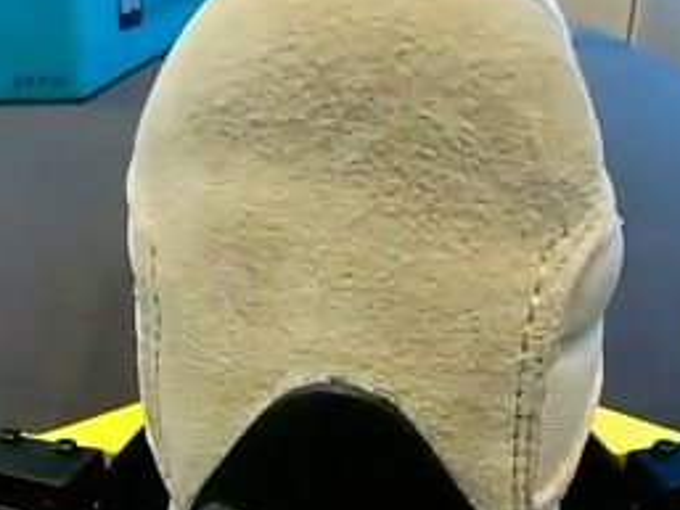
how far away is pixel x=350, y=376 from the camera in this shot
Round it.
The depth is 3 inches.
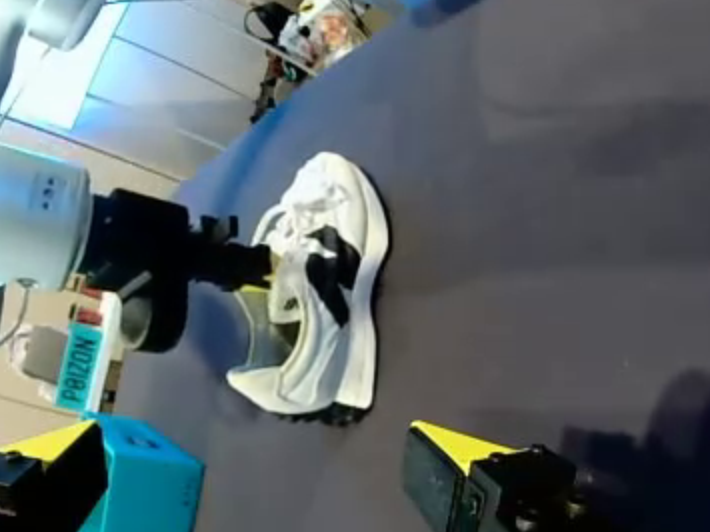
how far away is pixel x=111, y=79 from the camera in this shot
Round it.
The depth is 80 inches.
